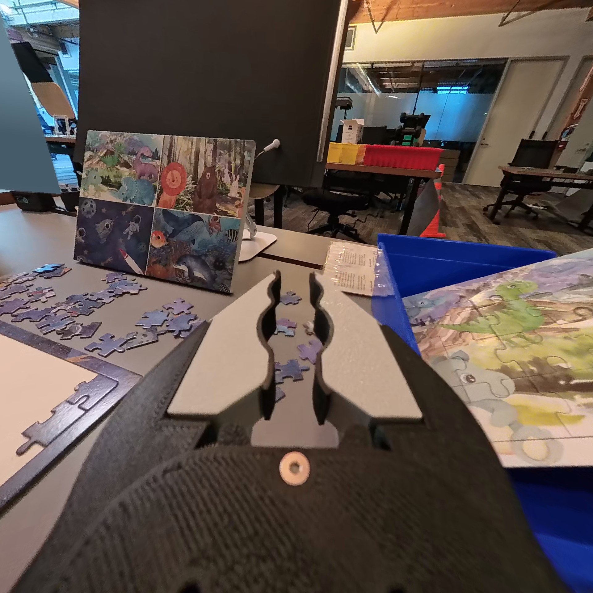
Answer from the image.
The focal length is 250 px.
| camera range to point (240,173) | 35.8 centimetres |
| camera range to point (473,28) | 455.0 centimetres |
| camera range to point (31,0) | 447.4 centimetres |
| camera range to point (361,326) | 9.3 centimetres |
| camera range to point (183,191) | 38.1 centimetres |
